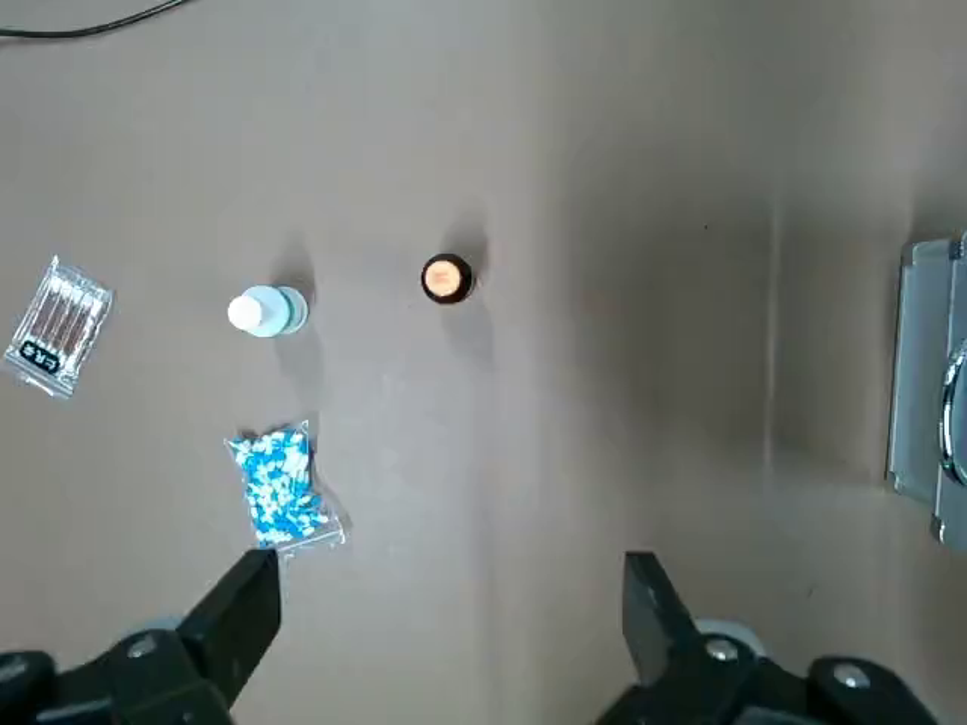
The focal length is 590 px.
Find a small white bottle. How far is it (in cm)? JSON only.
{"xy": [266, 310], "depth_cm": 50.7}
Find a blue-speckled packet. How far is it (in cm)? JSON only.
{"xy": [290, 512], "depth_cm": 60.7}
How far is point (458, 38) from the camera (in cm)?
55.1
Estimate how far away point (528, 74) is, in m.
0.554
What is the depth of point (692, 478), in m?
0.599
